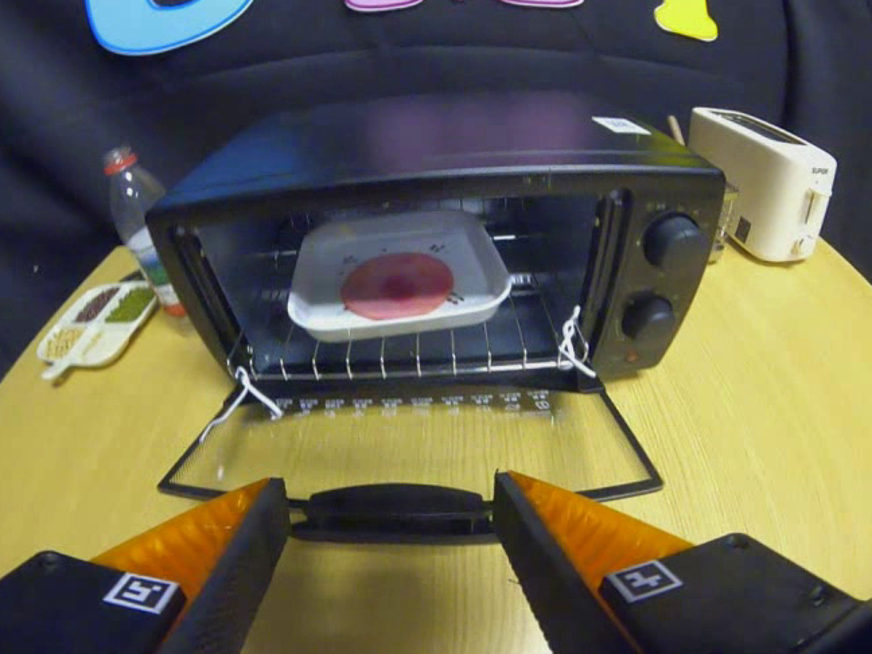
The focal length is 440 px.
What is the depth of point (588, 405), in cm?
29.3
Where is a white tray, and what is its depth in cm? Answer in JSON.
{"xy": [440, 234], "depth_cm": 36.9}
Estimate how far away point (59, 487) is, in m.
0.284
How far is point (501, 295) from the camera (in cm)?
28.4
